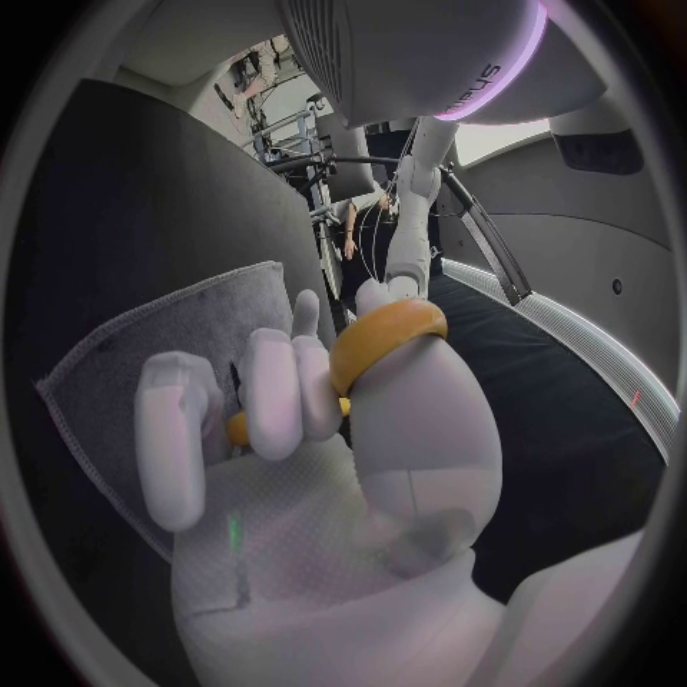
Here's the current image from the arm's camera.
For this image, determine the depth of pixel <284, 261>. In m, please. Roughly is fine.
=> 0.35 metres
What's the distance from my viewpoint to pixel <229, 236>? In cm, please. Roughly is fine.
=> 19 centimetres
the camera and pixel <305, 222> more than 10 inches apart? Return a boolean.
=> true
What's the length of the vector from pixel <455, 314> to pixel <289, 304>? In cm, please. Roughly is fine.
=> 184 centimetres
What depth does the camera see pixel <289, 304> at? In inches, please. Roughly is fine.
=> 13 inches
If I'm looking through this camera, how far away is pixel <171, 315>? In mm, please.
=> 106 millimetres
